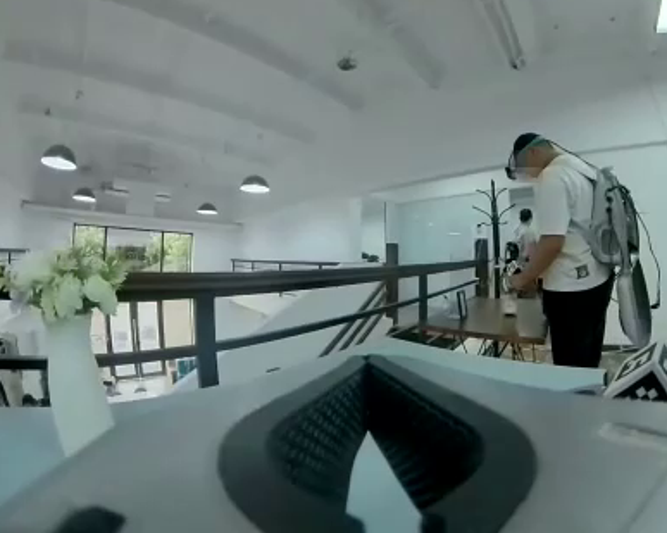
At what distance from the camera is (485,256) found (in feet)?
9.246

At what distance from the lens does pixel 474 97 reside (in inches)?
106.41

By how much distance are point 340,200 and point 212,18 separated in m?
3.395

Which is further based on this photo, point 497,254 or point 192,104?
point 192,104

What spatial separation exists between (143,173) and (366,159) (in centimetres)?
501.5

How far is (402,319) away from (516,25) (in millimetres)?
4419

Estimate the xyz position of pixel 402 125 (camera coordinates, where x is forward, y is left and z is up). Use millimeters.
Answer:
(3545, -1041, 2178)

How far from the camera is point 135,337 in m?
6.203

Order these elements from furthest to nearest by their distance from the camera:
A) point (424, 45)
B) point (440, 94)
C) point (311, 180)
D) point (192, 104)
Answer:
point (311, 180), point (192, 104), point (440, 94), point (424, 45)

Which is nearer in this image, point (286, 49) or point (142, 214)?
point (286, 49)

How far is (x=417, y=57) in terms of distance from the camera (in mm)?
2556

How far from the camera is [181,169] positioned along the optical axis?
544.4 cm

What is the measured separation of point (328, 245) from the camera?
490.7cm

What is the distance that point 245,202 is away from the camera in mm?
6826

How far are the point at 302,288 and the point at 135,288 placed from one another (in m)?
0.582

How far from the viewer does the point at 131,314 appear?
624.2 cm

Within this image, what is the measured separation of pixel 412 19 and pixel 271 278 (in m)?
3.102

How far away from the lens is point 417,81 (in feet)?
10.221

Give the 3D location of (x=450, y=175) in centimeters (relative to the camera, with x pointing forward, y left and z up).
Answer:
(311.1, -156.1, 120.8)

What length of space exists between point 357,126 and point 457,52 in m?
2.138

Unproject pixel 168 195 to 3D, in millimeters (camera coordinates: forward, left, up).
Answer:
(5532, 3933, 1559)

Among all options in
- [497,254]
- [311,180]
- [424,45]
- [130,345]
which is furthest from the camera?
[130,345]

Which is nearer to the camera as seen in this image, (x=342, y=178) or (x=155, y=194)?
(x=342, y=178)
